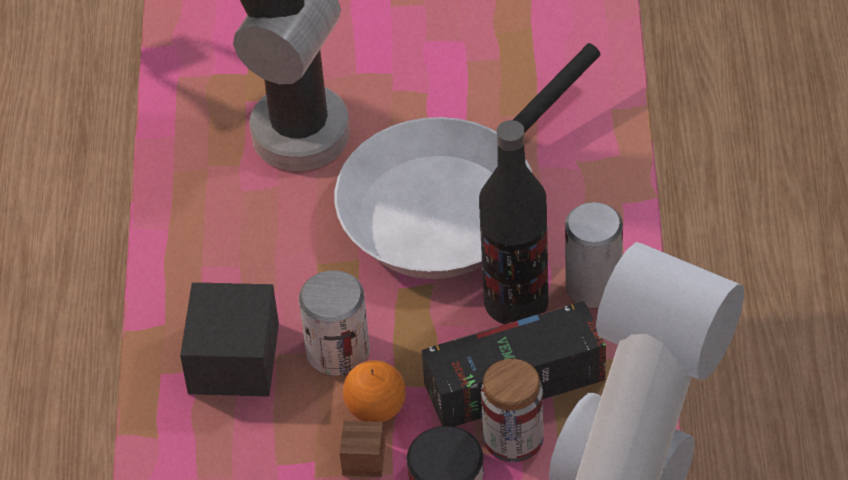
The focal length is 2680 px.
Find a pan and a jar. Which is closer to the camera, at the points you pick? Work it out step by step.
Pan: pixel (431, 186), depth: about 324.8 cm
Jar: pixel (512, 410), depth: about 291.3 cm
Comparison: 291.3 < 324.8
Closer to the camera: jar
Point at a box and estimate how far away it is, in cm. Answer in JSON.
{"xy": [529, 340], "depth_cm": 301.5}
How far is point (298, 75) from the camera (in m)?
3.139
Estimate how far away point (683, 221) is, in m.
4.126
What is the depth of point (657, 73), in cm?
432.3
